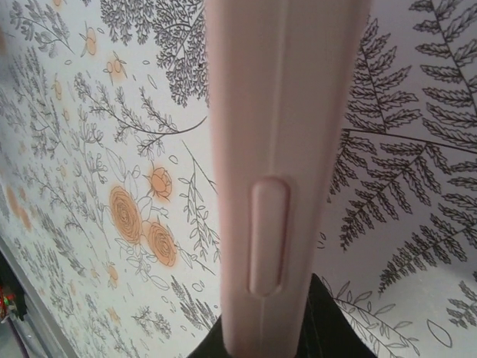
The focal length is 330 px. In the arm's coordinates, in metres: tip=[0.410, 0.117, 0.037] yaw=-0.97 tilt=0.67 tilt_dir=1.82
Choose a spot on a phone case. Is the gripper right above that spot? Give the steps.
Phone case: pixel (287, 120)
Going straight down, the gripper lands at: (331, 257)
Offset right in the image ≈ 0.028 m (measured parallel to the ground, though from here the point appears left of the landing spot)
Offset up in the image ≈ 0.053 m
Image right, in the arm's axes = (cos(yaw), sin(yaw)) = (cos(-0.97), sin(-0.97)) = (0.565, -0.825)
Image up, in the arm's axes = (-sin(yaw), cos(yaw)) = (0.825, 0.565)
Move = offset right * image right + offset up * image up = 0.028 * (0.565, -0.825) + 0.053 * (0.825, 0.565) = (0.060, 0.007) m
Goal = tip + move = (0.410, 0.117) + (0.060, 0.007) = (0.470, 0.124) m
Length of the move = sqrt(0.060^2 + 0.007^2) = 0.060 m
Lined up (within 0.02 m)? 0.060 >= 0.02, so no
